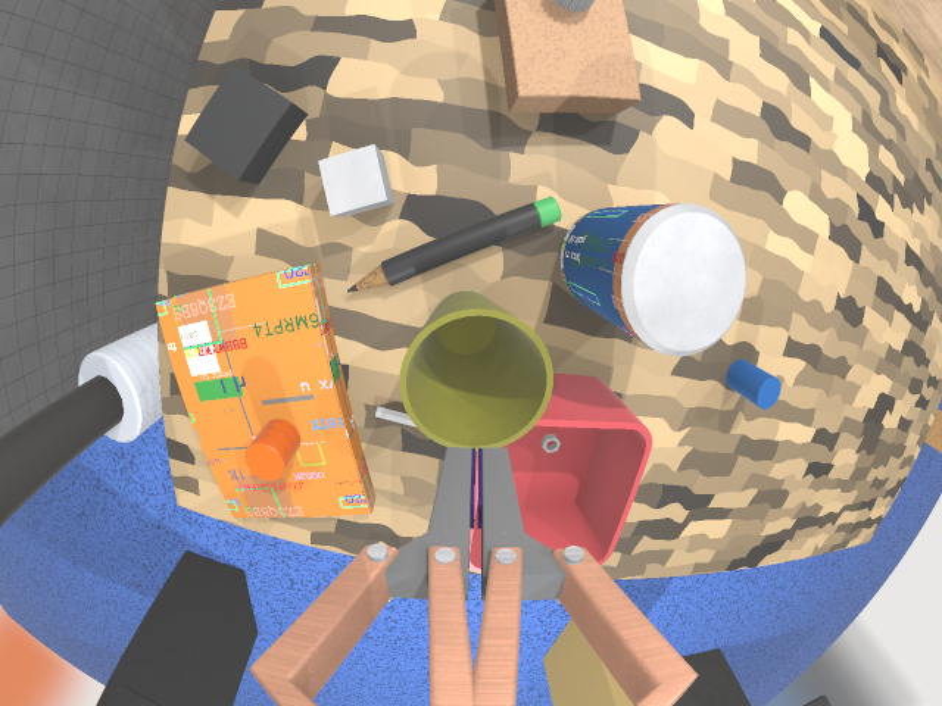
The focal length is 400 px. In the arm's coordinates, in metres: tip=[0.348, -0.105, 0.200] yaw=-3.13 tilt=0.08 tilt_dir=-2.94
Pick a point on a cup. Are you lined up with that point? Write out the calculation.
Cup: pixel (476, 375)
Where the gripper would land: (460, 335)
Offset right in the image ~ 0.009 m
Offset up in the image ~ -0.017 m
Image right, in the arm's axes = (cos(yaw), sin(yaw)) = (cos(-3.13), sin(-3.13)) = (-1.000, -0.012)
Image up, in the arm's axes = (-sin(yaw), cos(yaw)) = (0.012, -1.000)
Move = offset right * image right + offset up * image up = 0.009 * (-1.000, -0.012) + (-0.017) * (0.012, -1.000) = (-0.009, 0.017) m
Target = tip + move = (0.348, -0.105) + (-0.009, 0.017) = (0.339, -0.088) m
Distance to move = sqrt((-0.009)**2 + 0.017**2) = 0.019 m
Lined up (within 0.02 m)? 0.019 < 0.02, so yes
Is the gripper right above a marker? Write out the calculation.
Marker: pixel (461, 243)
Where the gripper would land: (460, 335)
Offset right in the image ~ 0.001 m
Offset up in the image ~ 0.063 m
Image right, in the arm's axes = (cos(yaw), sin(yaw)) = (cos(-3.13), sin(-3.13)) = (-1.000, -0.012)
Image up, in the arm's axes = (-sin(yaw), cos(yaw)) = (0.012, -1.000)
Move = offset right * image right + offset up * image up = 0.001 * (-1.000, -0.012) + 0.063 * (0.012, -1.000) = (0.000, -0.063) m
Target = tip + move = (0.348, -0.105) + (0.000, -0.063) = (0.348, -0.168) m
Distance to move = sqrt(0.000**2 + (-0.063)**2) = 0.063 m
Lined up (within 0.02 m)? 0.063 >= 0.02, so no
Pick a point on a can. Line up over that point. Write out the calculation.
Can: pixel (658, 272)
Where the gripper would land: (460, 335)
Offset right in the image ~ 0.084 m
Offset up in the image ~ 0.057 m
Image right, in the arm's axes = (cos(yaw), sin(yaw)) = (cos(-3.13), sin(-3.13)) = (-1.000, -0.012)
Image up, in the arm's axes = (-sin(yaw), cos(yaw)) = (0.012, -1.000)
Move = offset right * image right + offset up * image up = 0.084 * (-1.000, -0.012) + 0.057 * (0.012, -1.000) = (-0.083, -0.058) m
Target = tip + move = (0.348, -0.105) + (-0.083, -0.058) = (0.265, -0.163) m
Distance to move = sqrt((-0.083)**2 + (-0.058)**2) = 0.101 m
Lined up to begin with (within 0.02 m)? 0.101 >= 0.02, so no
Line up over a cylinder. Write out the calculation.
Cylinder: pixel (273, 449)
Where the gripper would land: (460, 335)
Offset right in the image ~ -0.124 m
Offset up in the image ~ -0.058 m
Image right, in the arm's axes = (cos(yaw), sin(yaw)) = (cos(-3.13), sin(-3.13)) = (-1.000, -0.012)
Image up, in the arm's axes = (-sin(yaw), cos(yaw)) = (0.012, -1.000)
Move = offset right * image right + offset up * image up = -0.124 * (-1.000, -0.012) + (-0.058) * (0.012, -1.000) = (0.123, 0.059) m
Target = tip + move = (0.348, -0.105) + (0.123, 0.059) = (0.471, -0.046) m
Distance to move = sqrt(0.123**2 + 0.059**2) = 0.136 m
Lined up to begin with (within 0.02 m)? 0.136 >= 0.02, so no
